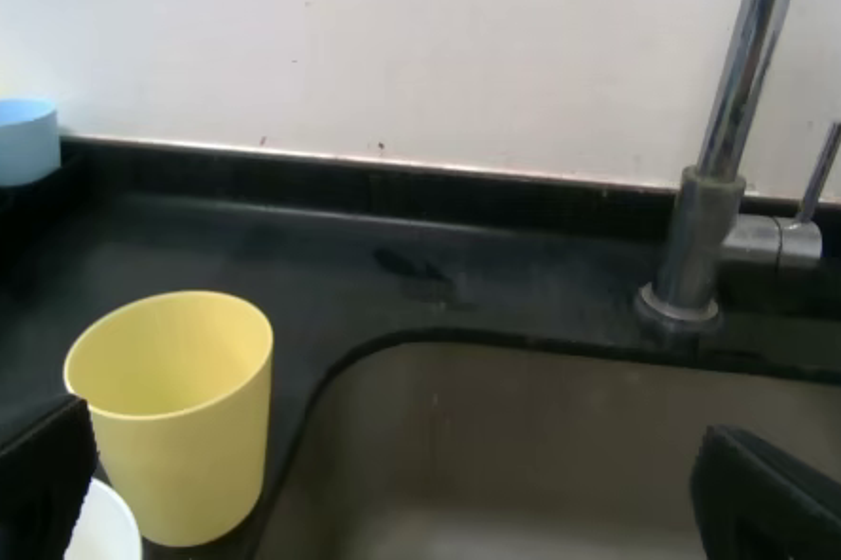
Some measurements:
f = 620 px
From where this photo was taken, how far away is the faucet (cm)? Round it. 37
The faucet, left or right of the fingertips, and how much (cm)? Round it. right: 19
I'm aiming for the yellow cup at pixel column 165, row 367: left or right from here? left
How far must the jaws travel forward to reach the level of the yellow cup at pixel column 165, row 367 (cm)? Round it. 14
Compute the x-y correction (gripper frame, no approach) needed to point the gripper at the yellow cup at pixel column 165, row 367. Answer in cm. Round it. left: 10, down: 11
